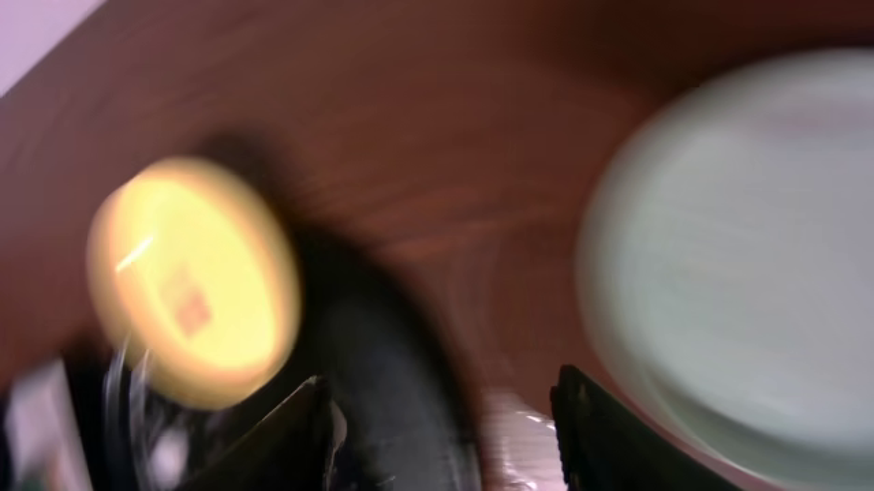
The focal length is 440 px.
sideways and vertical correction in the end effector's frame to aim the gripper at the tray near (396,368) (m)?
The alignment correction needed for the tray near (396,368) in gripper coordinates is 0.025 meters to the left and 0.127 meters down.
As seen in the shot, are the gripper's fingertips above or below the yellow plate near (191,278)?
In the shot, the gripper's fingertips are below the yellow plate near (191,278).
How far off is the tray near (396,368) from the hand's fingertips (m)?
0.208 meters, roughly.
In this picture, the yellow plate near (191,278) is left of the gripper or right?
Confirmed: left.
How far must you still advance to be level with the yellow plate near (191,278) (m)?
Roughly 0.234 meters.
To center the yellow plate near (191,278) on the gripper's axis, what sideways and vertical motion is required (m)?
The gripper should go 0.193 meters to the left and 0.100 meters down.
